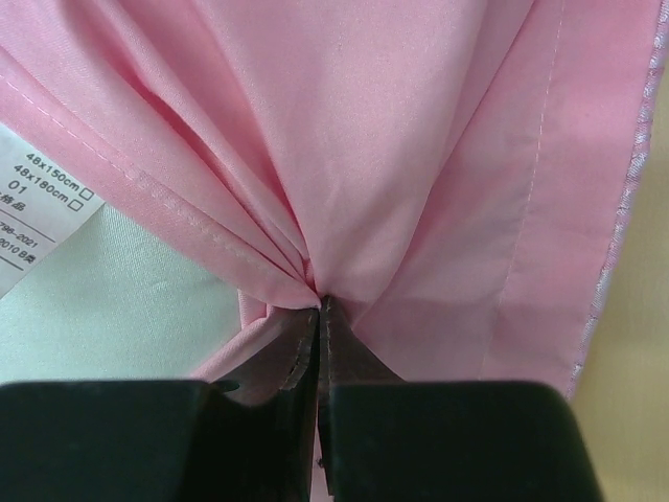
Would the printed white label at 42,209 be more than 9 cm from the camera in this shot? yes
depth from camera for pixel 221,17 Looks like 12.1 cm.
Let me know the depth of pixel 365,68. Roughly 12.6 cm.
